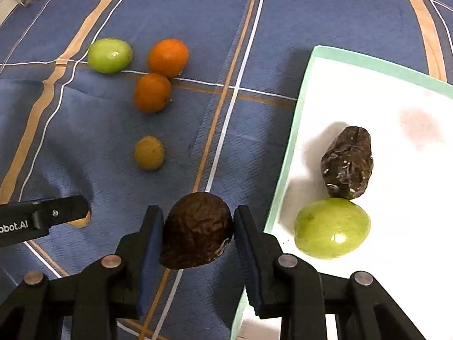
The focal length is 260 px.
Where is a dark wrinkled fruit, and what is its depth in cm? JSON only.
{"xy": [197, 234], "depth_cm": 11.0}
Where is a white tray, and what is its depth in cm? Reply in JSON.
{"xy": [407, 187], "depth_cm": 14.5}
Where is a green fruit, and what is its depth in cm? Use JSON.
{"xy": [332, 228], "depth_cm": 12.5}
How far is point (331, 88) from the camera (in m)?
0.191
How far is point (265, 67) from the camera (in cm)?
21.7
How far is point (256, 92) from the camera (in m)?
0.210
